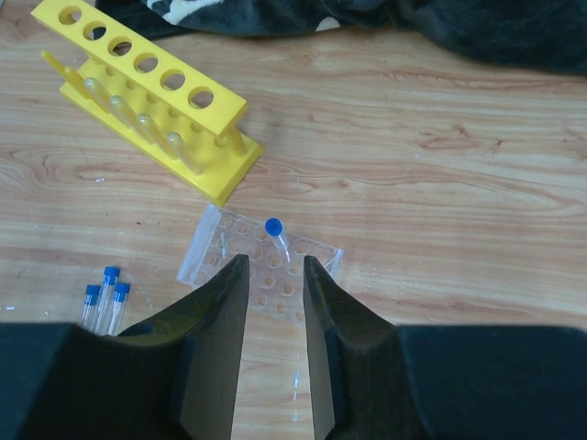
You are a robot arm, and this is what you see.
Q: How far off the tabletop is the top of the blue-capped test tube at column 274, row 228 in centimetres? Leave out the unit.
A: 8.9
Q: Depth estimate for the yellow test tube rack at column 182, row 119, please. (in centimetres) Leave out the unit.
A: 38.1
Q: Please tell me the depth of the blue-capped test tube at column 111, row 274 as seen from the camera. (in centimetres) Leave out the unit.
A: 34.5
